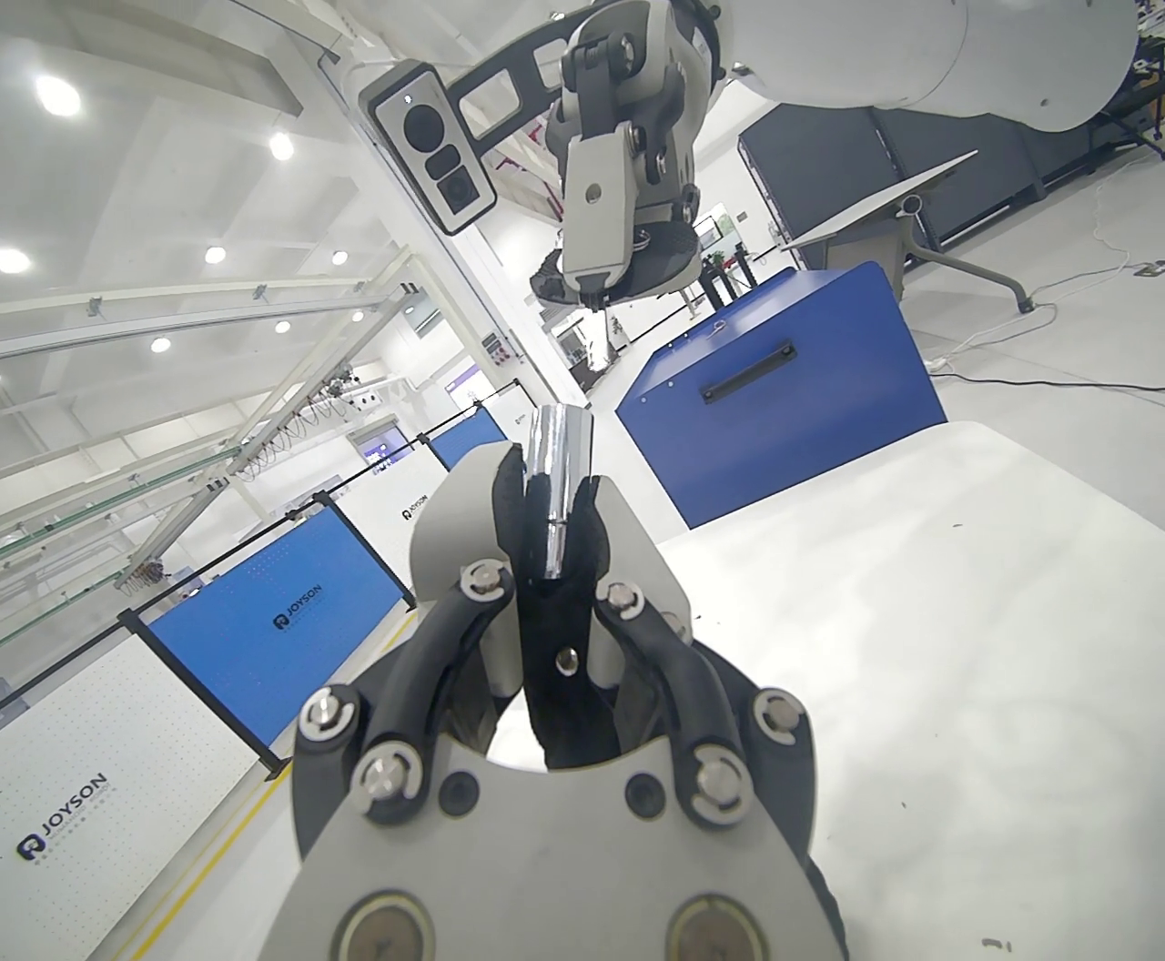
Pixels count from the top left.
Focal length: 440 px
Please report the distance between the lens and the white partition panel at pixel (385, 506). around 3983mm
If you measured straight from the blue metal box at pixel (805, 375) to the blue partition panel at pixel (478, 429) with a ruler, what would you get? around 4897mm
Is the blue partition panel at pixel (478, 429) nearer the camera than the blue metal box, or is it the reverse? the blue metal box
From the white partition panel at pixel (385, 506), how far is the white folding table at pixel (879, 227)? around 3946mm
